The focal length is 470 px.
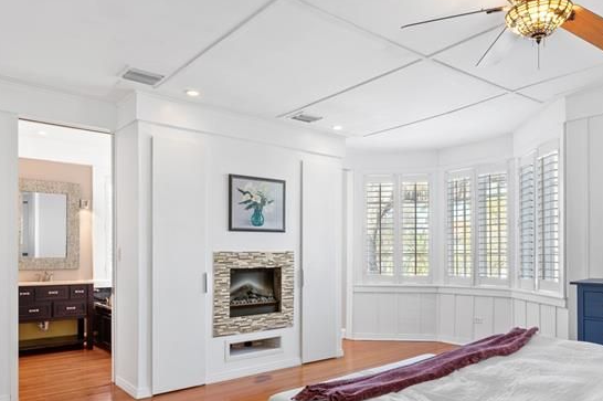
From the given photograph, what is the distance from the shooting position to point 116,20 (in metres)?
3.09

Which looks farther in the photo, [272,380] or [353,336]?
[353,336]

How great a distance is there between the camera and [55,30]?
10.7 feet

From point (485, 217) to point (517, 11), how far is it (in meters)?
4.12

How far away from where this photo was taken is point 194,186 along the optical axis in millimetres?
4629

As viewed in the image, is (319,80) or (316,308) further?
(316,308)

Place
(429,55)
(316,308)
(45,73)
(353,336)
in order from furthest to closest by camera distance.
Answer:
(353,336), (316,308), (45,73), (429,55)

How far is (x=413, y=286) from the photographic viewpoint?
254 inches

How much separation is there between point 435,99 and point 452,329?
330 centimetres

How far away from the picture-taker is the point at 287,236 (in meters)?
5.22

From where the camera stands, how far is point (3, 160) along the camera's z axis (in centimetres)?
425

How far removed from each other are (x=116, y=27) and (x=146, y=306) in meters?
2.31

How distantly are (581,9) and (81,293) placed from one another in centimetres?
614

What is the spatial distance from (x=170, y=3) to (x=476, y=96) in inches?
107

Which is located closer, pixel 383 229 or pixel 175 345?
pixel 175 345

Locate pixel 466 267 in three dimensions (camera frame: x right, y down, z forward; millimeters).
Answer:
(2220, 911, 6073)

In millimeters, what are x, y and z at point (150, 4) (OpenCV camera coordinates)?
(-825, -1076, 2879)

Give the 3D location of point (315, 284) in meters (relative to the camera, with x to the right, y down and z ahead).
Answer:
(0.18, 0.98, 5.36)

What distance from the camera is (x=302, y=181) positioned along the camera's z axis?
17.7 feet

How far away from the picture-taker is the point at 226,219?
4.84 m

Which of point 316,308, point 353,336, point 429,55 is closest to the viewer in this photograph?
point 429,55

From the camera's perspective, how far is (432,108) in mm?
4651

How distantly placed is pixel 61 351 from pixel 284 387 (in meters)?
3.39
